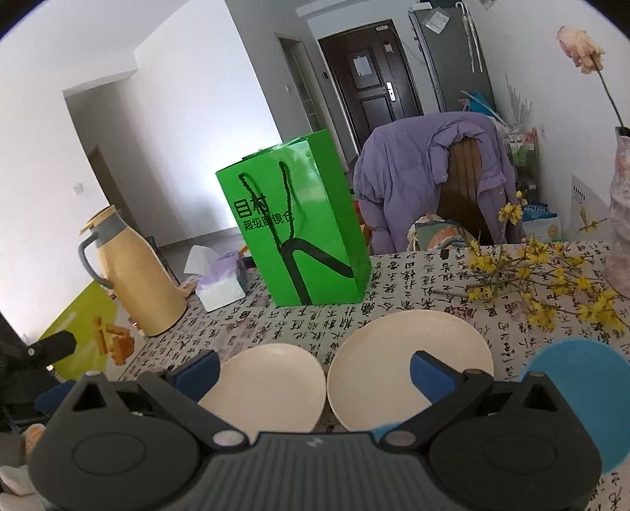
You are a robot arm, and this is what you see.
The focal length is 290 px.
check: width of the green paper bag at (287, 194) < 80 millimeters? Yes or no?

No

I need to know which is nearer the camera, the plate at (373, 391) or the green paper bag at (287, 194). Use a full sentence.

Comparing the plate at (373, 391) with the green paper bag at (287, 194), the nearer to the camera is the plate.

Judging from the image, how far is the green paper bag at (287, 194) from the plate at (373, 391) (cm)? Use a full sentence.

Between the green paper bag at (287, 194) and the plate at (373, 391), the distance is 29.8 centimeters.

